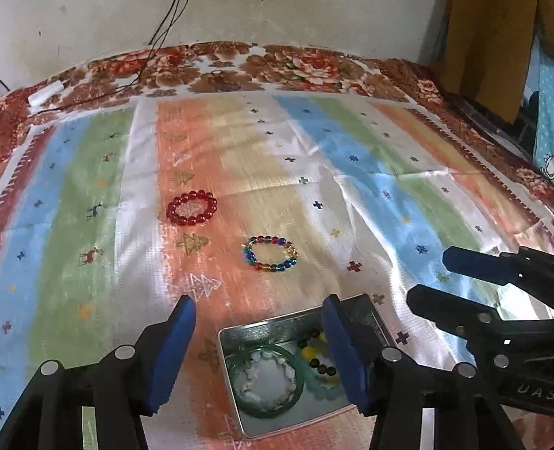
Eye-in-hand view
1. How far into the scene is pixel [348, 123], counting from the camera? I need it in millimeters. Leave out the unit.
654
2. Please determine how far apart pixel [90, 359] and pixel [348, 123] are. I need it in millimeters. Leave out the unit.
710
3. Report the depth value at pixel [486, 290]. I need it in millimeters. Leave out the unit.
332
4. Of the two, pixel [222, 57] and pixel [426, 169], which one is farther back?
pixel [222, 57]
5. Now find how far pixel [242, 391] is from pixel [222, 57]. I need it in millimeters. Leave out the unit.
972
